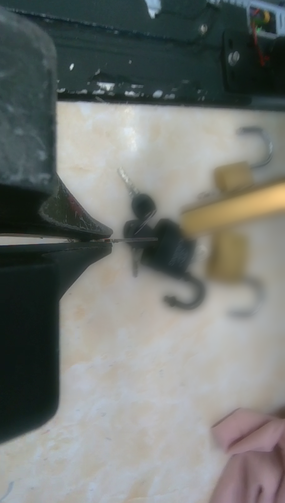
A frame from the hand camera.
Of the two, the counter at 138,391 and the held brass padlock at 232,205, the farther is the counter.
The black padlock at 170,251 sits 28.9 cm from the camera.
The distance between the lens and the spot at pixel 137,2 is 27.5 cm.
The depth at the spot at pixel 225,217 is 9.7 cm.
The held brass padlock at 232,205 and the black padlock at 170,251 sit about 19.3 cm from each other.
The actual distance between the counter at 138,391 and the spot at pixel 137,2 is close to 42.3 cm.
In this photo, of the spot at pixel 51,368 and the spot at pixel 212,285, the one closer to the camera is the spot at pixel 51,368.
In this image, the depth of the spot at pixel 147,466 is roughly 32.6 cm.
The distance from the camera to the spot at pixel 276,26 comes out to 36.2 cm.
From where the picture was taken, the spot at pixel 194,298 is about 34.0 cm away.
